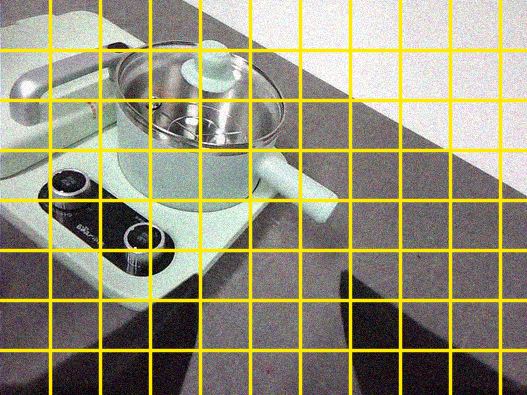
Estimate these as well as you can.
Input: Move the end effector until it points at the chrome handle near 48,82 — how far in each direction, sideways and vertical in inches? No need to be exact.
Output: 8 inches to the left and 2 inches up, then it's aligned.
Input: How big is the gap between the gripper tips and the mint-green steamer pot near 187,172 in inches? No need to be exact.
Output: About 9 inches.
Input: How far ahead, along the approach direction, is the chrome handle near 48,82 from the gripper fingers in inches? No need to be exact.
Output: Still 9 inches.
